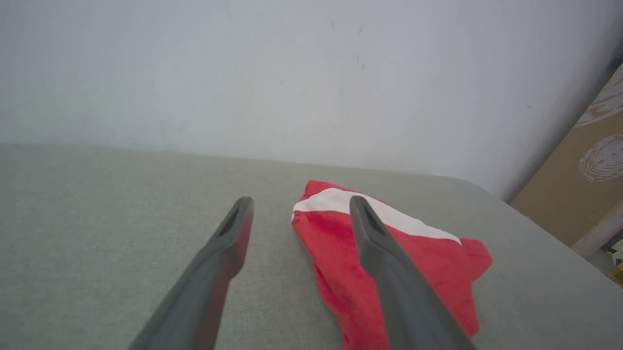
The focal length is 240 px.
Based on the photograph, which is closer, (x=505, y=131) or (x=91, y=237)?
(x=91, y=237)

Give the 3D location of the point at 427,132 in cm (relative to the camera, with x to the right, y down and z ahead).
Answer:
(35.3, -11.1, 71.2)

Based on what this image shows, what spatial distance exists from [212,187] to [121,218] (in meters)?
0.11

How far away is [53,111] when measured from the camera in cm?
44.3

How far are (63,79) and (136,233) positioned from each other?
414 mm

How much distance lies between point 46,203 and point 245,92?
0.37 meters

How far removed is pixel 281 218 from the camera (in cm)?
30.3

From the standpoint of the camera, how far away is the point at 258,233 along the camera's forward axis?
0.27 m

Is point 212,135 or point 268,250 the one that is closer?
point 268,250

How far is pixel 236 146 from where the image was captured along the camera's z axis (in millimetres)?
581

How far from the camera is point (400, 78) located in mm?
596

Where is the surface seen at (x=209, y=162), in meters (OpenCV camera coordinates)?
(-0.169, -0.011, 0.404)

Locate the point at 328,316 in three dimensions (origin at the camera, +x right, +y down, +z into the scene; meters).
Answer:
(0.017, 0.129, 0.209)

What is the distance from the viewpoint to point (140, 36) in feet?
1.38

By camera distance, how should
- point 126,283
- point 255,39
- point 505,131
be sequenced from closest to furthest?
point 126,283, point 255,39, point 505,131

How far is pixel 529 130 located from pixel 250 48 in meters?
0.98

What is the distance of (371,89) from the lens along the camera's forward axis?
0.59 metres

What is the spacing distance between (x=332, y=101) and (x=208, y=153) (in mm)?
321

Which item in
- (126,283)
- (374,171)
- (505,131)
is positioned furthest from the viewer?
(505,131)

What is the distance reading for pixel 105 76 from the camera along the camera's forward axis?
17.27 inches

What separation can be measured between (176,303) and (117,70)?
55.1cm

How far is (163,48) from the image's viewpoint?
440 millimetres

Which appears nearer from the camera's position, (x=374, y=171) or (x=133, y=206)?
(x=133, y=206)
